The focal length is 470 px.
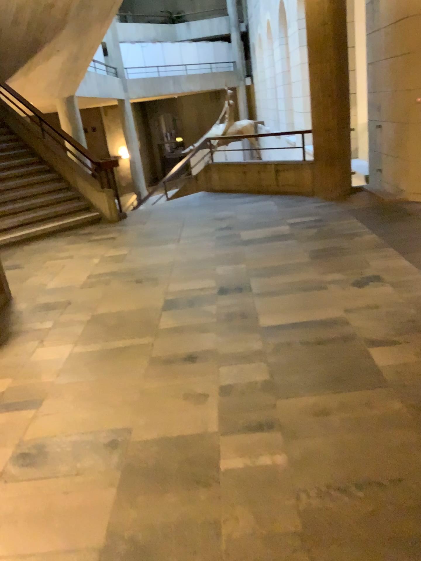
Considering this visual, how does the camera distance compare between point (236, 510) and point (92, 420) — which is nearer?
point (236, 510)

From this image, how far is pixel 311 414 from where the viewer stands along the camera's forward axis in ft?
7.60

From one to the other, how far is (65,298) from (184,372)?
6.55 feet

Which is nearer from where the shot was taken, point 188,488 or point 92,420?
point 188,488

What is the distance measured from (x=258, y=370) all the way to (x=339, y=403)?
55cm

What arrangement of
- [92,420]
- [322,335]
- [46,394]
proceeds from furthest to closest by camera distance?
[322,335] > [46,394] > [92,420]

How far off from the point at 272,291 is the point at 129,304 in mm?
1231

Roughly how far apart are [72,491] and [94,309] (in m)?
2.16

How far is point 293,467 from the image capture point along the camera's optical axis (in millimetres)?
2012

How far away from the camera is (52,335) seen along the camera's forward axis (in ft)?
12.1

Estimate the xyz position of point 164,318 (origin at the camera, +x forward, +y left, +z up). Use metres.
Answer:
(3.69, 0.35, -0.34)

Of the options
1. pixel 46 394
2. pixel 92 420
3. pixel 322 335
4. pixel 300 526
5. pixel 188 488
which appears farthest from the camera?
pixel 322 335

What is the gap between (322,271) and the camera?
161 inches

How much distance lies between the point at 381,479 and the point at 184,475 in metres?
0.82

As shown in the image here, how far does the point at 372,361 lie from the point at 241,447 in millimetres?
979

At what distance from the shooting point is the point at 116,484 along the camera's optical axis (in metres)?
2.06

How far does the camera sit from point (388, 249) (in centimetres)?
434

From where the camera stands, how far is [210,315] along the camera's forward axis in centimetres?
360

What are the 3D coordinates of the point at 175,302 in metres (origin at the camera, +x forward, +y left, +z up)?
(3.94, 0.29, -0.24)

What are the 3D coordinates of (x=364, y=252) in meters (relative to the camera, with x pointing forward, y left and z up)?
(4.39, -1.45, 0.21)

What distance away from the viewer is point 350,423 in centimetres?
221

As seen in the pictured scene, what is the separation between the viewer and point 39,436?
8.11 ft
